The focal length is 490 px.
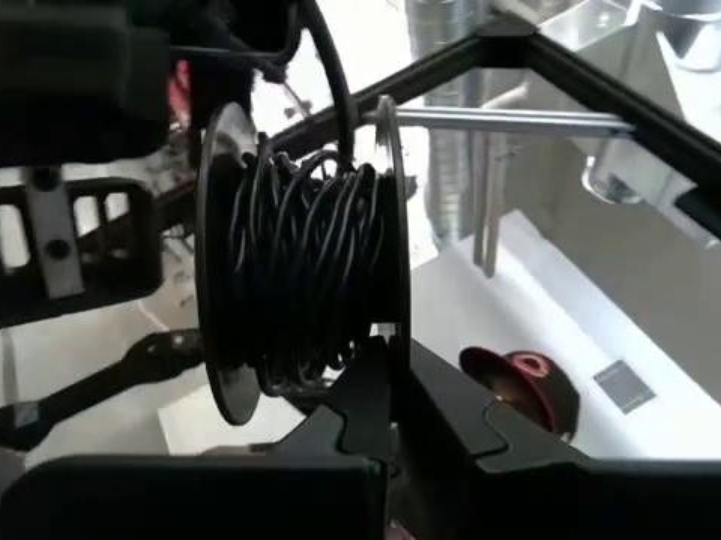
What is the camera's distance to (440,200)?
383.2cm

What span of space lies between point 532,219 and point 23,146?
391.9cm

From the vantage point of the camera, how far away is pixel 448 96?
10.465 ft

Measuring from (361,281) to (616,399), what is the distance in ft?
11.23

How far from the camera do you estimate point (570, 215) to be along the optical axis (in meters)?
3.39

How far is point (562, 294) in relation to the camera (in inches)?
136.81

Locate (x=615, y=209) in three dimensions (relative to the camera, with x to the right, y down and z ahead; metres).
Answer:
(1.523, -0.364, 2.966)

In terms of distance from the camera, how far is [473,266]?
3725mm

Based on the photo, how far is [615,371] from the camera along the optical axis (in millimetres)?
3130

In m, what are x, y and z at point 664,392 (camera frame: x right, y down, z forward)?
(1.848, 0.746, 3.004)

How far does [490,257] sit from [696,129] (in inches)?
125.54

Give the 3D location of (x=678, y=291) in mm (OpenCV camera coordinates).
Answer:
(1796, 124, 2805)

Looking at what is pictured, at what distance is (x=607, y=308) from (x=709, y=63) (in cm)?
218.1

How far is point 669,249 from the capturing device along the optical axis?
2.73 m

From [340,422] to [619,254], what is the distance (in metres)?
3.47

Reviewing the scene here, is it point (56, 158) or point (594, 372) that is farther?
point (594, 372)

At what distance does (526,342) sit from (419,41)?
205.4 centimetres

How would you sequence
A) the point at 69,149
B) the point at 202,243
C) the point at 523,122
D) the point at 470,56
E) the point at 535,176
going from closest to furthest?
the point at 202,243 < the point at 69,149 < the point at 523,122 < the point at 470,56 < the point at 535,176

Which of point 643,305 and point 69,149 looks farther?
point 643,305

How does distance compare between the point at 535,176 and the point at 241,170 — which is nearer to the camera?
the point at 241,170

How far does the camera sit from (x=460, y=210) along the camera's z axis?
3.87 meters

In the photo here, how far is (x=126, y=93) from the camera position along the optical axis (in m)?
0.12

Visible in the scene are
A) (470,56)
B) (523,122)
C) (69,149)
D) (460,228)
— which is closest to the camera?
(69,149)
